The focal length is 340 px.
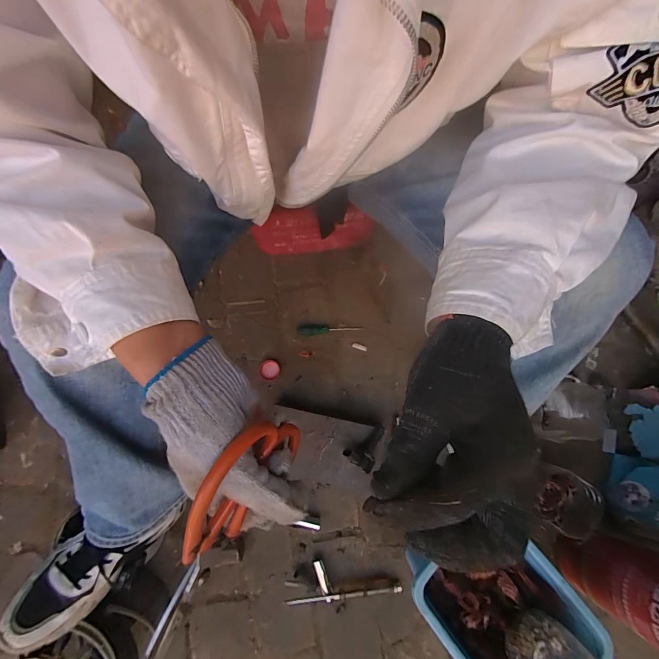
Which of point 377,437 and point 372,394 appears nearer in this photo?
point 377,437

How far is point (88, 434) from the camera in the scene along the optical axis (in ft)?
1.11

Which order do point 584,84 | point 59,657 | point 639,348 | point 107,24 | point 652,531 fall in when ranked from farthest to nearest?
point 639,348
point 652,531
point 59,657
point 584,84
point 107,24

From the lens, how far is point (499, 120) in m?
0.28

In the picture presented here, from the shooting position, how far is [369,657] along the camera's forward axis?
598 mm

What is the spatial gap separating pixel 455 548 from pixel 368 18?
28.4 centimetres

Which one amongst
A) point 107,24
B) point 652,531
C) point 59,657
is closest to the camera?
point 107,24

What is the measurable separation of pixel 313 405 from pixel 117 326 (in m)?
0.51

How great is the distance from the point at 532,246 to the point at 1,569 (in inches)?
38.02

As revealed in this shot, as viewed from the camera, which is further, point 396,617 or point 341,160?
point 396,617

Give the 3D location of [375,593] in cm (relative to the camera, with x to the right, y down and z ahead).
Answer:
(8.3, 47.8, 60.8)

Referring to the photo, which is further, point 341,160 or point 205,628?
point 205,628

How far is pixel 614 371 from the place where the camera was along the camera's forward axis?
2.361ft

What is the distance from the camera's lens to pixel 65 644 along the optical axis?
49.8 cm

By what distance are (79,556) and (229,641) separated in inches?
13.16

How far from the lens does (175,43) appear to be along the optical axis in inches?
6.34

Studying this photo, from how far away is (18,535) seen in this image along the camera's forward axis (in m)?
0.64

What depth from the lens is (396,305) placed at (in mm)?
752

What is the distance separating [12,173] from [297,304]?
560 mm

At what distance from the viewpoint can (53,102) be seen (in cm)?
23.3

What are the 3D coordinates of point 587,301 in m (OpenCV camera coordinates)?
(0.234, -0.025, 0.304)

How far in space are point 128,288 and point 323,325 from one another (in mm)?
528

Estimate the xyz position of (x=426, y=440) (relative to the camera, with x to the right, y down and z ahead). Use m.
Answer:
(0.053, 0.060, 0.182)
